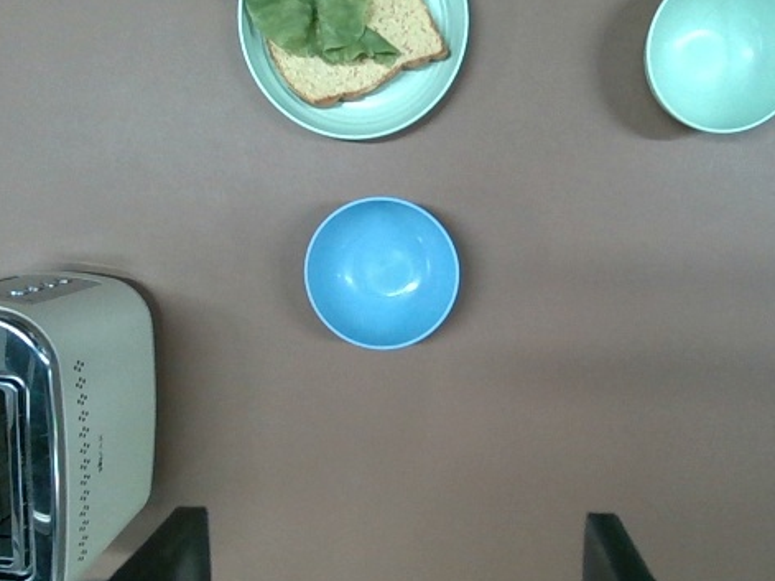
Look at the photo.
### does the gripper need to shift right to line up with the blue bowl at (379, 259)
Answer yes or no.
No.

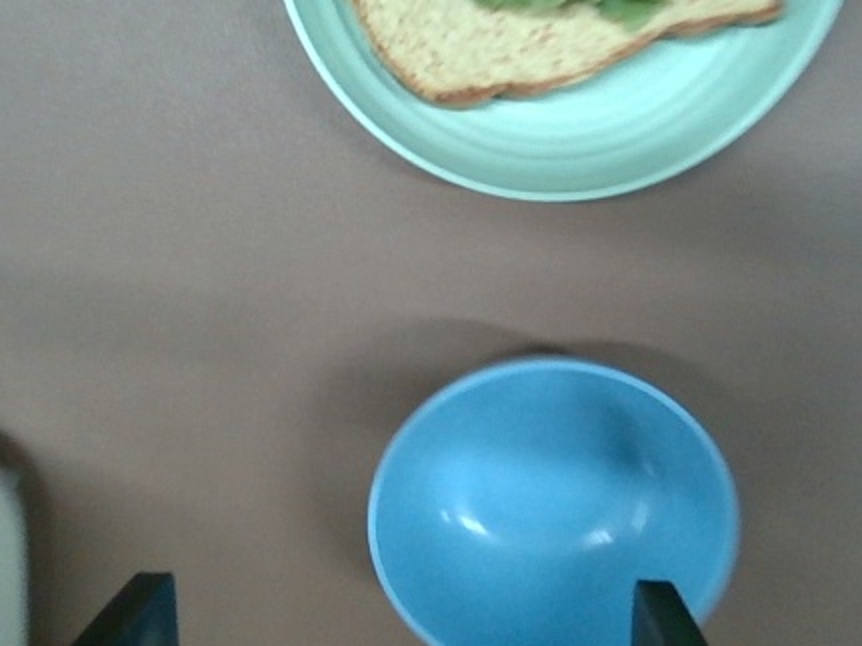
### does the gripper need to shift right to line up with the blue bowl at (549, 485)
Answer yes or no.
Yes.

